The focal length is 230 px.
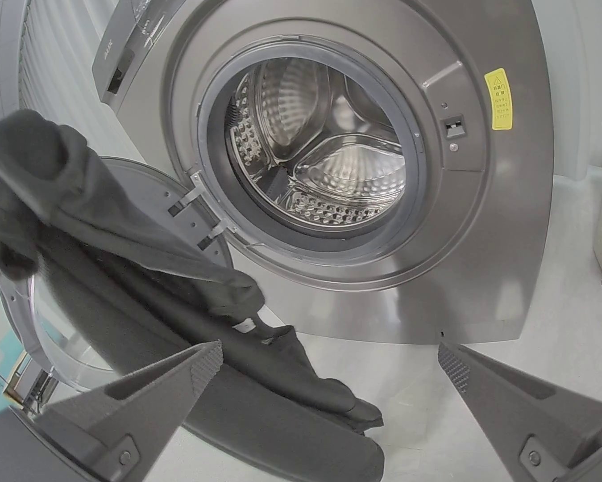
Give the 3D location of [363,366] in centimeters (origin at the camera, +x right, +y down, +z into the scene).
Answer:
(14.6, 30.6, 51.2)

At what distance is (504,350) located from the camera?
0.35m

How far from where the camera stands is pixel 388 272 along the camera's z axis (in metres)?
0.34

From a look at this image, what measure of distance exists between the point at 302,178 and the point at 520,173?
0.55 meters

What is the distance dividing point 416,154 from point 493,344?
448 mm

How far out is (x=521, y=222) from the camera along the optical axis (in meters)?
0.20

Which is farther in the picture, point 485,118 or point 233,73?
point 233,73

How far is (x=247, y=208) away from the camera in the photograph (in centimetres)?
41.0

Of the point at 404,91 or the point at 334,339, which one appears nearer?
the point at 404,91

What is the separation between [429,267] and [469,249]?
6.3 cm

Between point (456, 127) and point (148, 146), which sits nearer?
point (456, 127)

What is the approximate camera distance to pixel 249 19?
0.18 m

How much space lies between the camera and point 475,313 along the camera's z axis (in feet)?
1.06

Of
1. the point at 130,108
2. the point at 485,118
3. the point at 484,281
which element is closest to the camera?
the point at 485,118

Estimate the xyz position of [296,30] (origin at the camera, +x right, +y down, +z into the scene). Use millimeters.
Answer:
(-10, -201, 173)

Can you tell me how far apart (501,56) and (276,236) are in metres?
0.39

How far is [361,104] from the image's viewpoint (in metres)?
0.43

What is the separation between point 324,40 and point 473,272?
335 mm

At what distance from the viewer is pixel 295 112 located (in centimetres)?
51.7

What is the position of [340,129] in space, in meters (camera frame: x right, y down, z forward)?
(0.090, -0.262, 0.507)

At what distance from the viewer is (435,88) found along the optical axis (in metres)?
0.16

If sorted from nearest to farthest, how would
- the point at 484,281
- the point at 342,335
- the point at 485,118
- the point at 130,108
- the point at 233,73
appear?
the point at 485,118, the point at 233,73, the point at 484,281, the point at 130,108, the point at 342,335

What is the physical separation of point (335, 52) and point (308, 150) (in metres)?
0.42
